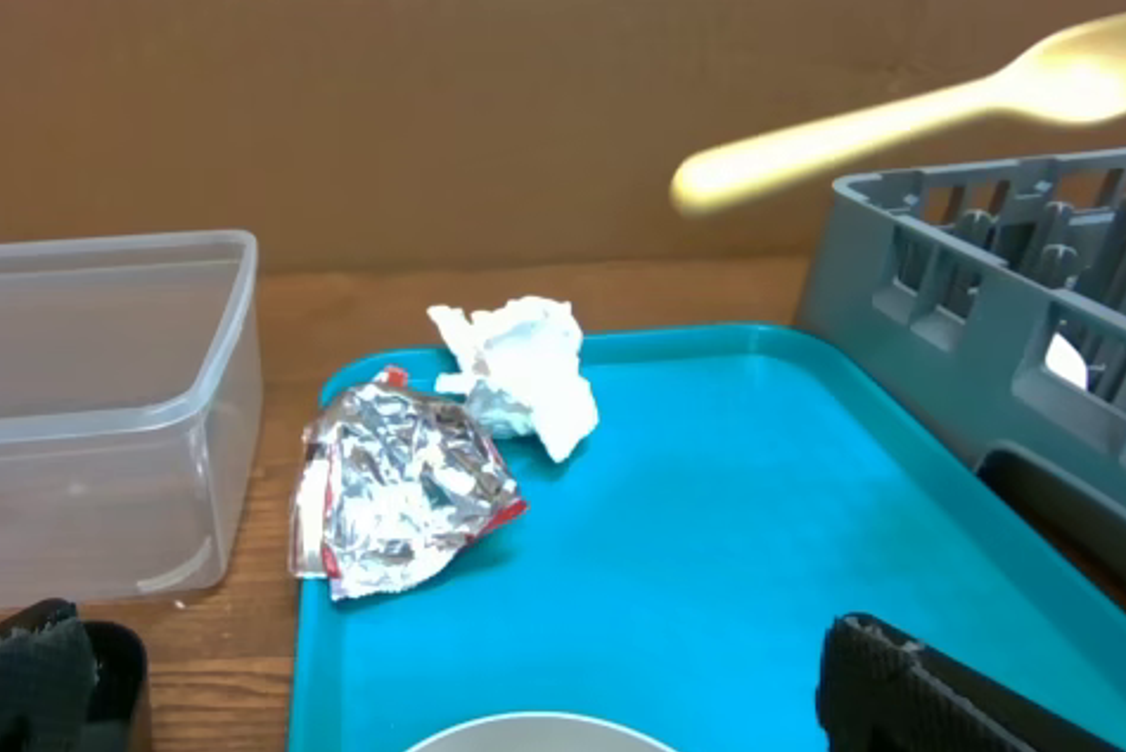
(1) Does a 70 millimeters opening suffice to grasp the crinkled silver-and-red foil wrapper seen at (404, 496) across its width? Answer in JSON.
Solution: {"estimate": false}
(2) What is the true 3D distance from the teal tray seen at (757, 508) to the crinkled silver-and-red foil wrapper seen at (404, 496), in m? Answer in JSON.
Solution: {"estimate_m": 0.166}
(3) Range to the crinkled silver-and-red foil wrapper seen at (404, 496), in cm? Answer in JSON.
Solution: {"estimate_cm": 31.9}
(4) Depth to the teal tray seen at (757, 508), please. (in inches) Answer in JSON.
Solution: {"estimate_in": 14.1}
